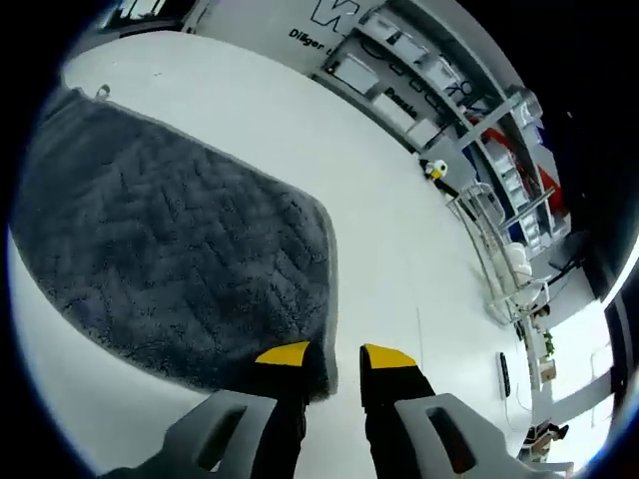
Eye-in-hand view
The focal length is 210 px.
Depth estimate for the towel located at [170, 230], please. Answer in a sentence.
The towel located at [170, 230] sits 9.9 cm from the camera.
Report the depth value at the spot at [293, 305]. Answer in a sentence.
The spot at [293, 305] sits 12.4 cm from the camera.
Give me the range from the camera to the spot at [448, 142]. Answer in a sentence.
The distance between the lens and the spot at [448, 142] is 145.6 cm.
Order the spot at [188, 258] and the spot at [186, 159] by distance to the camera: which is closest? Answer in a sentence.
In the depth comparison of the spot at [188, 258] and the spot at [186, 159], the closer one is the spot at [188, 258].
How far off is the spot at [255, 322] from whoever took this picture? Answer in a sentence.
Along the camera's viewing axis, the spot at [255, 322] is 10.6 cm out.
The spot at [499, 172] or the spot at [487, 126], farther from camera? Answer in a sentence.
Ranking the spot at [499, 172] and the spot at [487, 126] by depth, the farther comes out as the spot at [499, 172].
